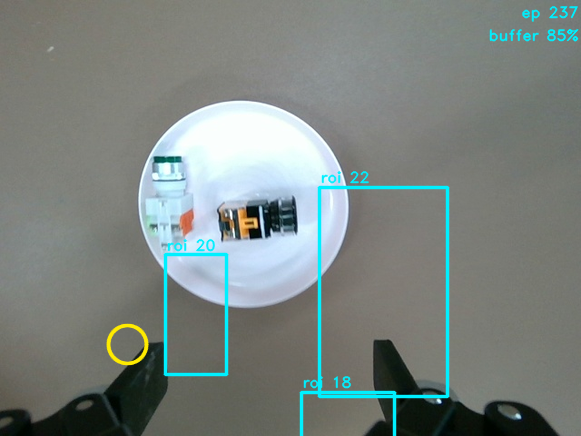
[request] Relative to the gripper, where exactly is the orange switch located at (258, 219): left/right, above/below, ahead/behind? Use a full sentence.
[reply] To land the fingertips on the orange switch located at (258, 219), translate the gripper 0.016 m left, 0.044 m up and 0.136 m forward.
